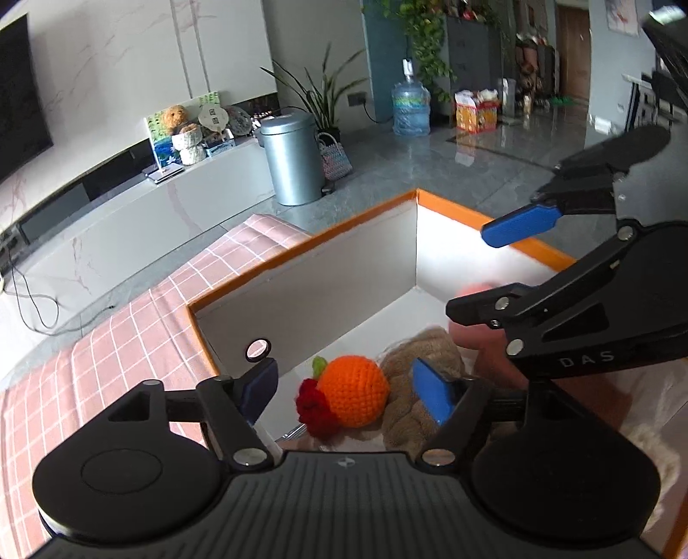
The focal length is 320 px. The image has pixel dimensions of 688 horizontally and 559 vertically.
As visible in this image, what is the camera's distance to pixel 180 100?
1.16 metres

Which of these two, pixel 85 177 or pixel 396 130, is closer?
pixel 85 177

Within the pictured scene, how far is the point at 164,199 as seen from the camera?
1126 millimetres

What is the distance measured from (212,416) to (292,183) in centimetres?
135.2

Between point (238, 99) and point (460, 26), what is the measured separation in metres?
1.72

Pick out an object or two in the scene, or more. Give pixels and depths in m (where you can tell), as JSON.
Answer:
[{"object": "tan knit", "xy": [413, 378]}, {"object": "box", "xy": [301, 275], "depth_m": 0.220}, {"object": "pink checked cloth", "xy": [129, 327], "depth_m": 0.315}, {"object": "orange ball", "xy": [355, 389], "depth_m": 0.155}]

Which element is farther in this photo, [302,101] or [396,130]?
[396,130]

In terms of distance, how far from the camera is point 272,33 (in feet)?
4.18

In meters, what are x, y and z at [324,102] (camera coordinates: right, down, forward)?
(-0.107, -0.948, 1.474)

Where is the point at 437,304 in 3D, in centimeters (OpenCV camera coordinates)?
(8.5, 1.7, 28.7)

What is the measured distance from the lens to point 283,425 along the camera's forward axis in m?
0.21

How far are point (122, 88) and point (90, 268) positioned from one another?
793 millimetres

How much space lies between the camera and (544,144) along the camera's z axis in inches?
70.24

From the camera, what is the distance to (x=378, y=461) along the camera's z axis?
0.191ft

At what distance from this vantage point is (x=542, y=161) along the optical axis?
1551 mm

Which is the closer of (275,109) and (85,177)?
(85,177)

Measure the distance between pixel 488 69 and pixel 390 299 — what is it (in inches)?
111.65

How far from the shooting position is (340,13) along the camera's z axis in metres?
1.42
